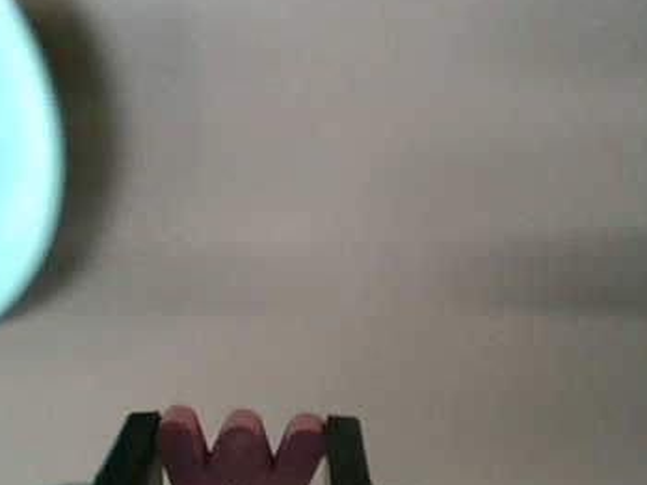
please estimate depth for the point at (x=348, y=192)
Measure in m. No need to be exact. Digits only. 0.28
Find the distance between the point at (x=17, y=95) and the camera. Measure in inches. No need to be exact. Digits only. 10
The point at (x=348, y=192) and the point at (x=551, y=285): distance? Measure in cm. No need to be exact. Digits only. 9
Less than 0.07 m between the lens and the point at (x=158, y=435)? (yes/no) no
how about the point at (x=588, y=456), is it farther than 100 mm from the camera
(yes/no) yes
